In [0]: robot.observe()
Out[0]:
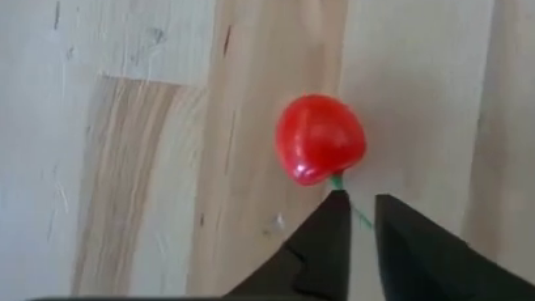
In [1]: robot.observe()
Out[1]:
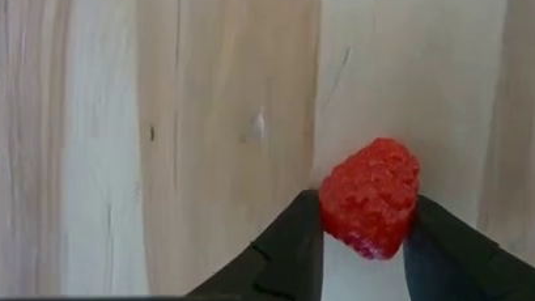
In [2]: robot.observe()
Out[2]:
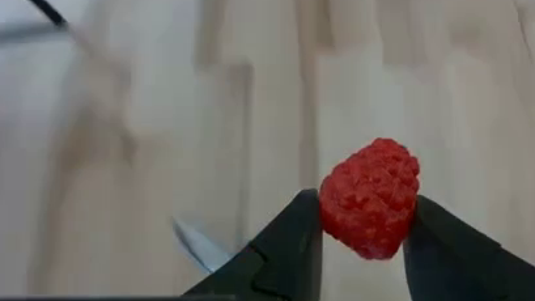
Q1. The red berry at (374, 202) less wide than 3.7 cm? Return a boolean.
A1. True

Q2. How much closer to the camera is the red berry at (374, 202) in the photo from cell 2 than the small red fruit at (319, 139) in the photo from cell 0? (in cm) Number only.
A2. 2.7

